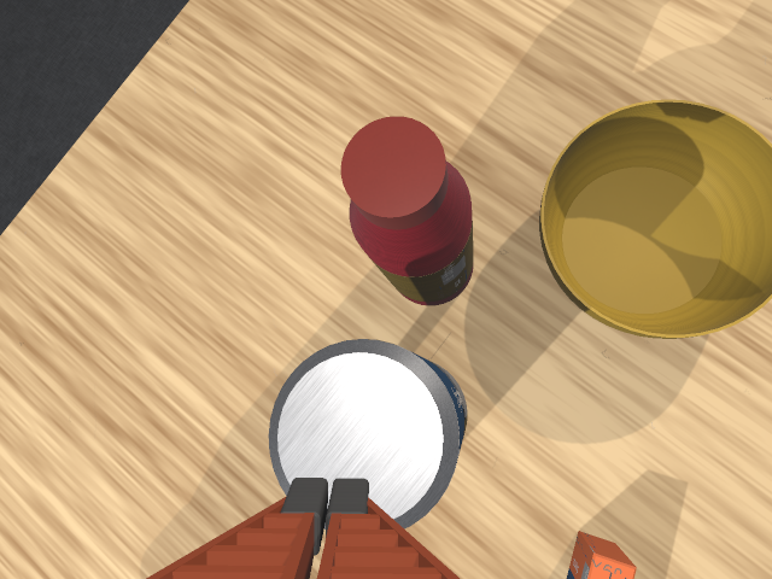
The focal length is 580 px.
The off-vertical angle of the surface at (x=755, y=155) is 5 degrees.
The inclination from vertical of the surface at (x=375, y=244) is 18 degrees.
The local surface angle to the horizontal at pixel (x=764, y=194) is 77 degrees.
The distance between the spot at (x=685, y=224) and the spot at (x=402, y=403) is 19.5 centimeters.
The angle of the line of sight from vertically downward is 13 degrees.
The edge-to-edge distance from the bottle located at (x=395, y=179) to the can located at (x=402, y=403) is 2.7 centimeters.
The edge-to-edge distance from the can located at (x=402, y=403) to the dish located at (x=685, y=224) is 6.1 centimeters.
